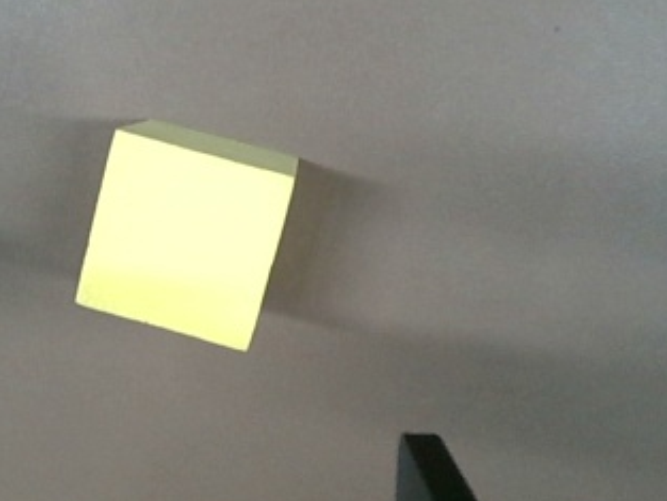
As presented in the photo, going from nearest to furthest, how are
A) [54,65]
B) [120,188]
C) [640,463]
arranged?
1. [120,188]
2. [54,65]
3. [640,463]

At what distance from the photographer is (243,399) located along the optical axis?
0.342 meters

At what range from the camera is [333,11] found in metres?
0.309

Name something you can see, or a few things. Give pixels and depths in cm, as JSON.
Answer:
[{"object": "yellow block", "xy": [184, 237], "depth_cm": 26.1}]

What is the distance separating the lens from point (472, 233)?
33.0 cm

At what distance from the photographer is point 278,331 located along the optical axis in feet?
1.103

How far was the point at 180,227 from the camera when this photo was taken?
0.855 feet

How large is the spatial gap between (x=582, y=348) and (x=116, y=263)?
18.5 centimetres

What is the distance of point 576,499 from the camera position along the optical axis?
13.96 inches

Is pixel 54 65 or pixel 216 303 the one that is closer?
pixel 216 303

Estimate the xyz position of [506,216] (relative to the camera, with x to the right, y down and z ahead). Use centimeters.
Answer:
(6.5, -1.4, 32.9)

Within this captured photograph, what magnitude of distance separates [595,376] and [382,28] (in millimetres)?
158

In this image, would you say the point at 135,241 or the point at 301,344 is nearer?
the point at 135,241

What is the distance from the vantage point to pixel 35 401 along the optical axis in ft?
1.114

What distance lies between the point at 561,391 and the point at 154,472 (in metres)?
0.166

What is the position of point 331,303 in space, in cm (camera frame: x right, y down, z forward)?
(-0.2, 2.0, 33.4)

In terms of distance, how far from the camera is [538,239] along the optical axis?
0.331 metres

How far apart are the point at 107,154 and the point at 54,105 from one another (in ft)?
0.095
